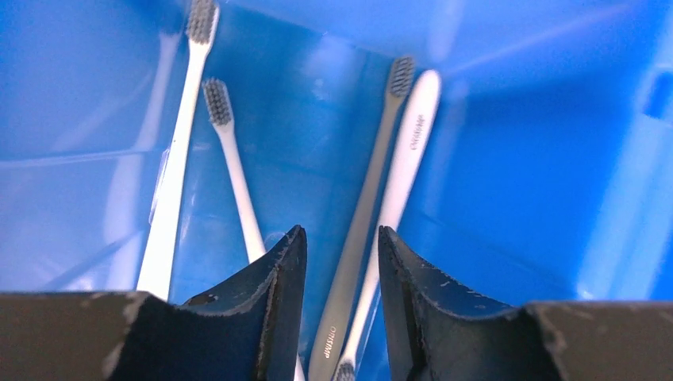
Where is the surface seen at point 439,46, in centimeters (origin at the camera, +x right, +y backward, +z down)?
(4.8, -16.9, -7.1)

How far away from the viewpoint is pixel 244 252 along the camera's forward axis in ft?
0.601

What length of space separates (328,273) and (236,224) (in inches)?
2.25

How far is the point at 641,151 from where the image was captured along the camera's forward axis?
0.101 meters

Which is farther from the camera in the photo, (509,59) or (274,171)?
(274,171)

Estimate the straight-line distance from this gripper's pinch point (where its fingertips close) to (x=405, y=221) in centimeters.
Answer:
5.5

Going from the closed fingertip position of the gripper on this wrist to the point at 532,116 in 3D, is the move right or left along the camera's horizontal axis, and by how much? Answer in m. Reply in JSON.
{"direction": "right", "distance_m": 0.076}

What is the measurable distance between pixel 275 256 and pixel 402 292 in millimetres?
42

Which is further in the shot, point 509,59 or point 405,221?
point 405,221

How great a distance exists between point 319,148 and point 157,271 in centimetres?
10.6

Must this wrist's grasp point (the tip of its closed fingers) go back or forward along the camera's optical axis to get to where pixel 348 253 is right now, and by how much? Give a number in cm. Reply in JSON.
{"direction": "forward", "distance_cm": 4.2}

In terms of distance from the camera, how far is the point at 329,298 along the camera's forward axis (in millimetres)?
196

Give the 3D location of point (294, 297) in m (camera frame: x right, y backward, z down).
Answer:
(-0.015, -0.107, 0.033)

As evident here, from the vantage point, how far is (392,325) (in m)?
0.104

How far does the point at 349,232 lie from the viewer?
0.624ft

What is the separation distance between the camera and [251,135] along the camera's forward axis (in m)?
0.177

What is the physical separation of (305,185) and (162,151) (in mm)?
72

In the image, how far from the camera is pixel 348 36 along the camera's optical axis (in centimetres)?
17.8

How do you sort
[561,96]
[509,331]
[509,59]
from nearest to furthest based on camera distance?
[509,331]
[561,96]
[509,59]

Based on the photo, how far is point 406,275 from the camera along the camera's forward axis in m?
0.091

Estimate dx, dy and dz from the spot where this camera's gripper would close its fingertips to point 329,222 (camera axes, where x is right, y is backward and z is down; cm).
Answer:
(-0.7, -3.9, -0.2)

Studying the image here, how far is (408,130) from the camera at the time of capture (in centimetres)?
18.7

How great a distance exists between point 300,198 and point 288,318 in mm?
91

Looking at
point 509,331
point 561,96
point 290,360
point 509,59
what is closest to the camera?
point 509,331

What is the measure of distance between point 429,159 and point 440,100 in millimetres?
34

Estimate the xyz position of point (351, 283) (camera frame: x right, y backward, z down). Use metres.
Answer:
(0.005, -0.194, 0.053)

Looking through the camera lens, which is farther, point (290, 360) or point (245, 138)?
point (245, 138)
